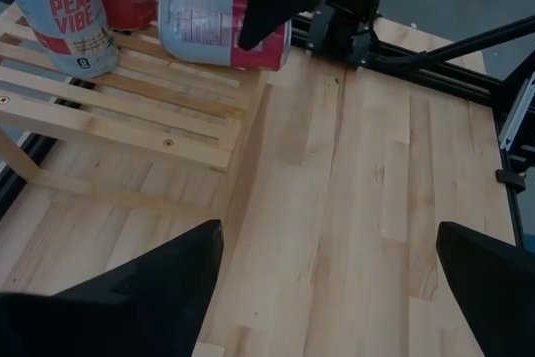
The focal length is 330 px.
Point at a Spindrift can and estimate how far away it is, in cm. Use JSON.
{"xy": [68, 21], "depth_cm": 25.0}
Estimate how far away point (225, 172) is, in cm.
29.9
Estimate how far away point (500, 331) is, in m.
0.079
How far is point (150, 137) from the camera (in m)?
0.288
